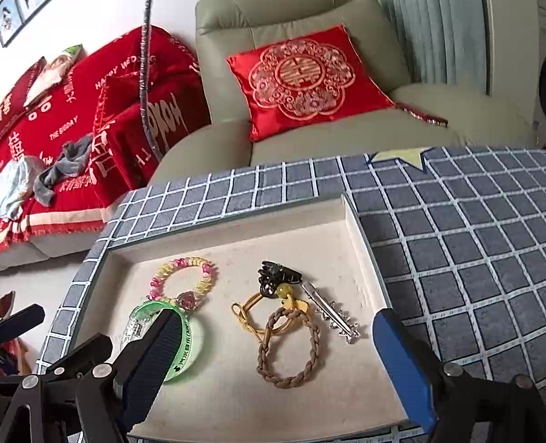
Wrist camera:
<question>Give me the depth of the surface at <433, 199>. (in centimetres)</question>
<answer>28.0 centimetres</answer>
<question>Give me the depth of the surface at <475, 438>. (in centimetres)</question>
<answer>10.6 centimetres</answer>
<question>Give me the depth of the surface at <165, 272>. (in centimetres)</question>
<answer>28.8 centimetres</answer>
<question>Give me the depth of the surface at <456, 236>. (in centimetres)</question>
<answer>23.5 centimetres</answer>
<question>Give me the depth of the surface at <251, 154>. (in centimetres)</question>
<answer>72.3 centimetres</answer>
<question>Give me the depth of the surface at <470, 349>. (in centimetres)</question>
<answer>15.5 centimetres</answer>
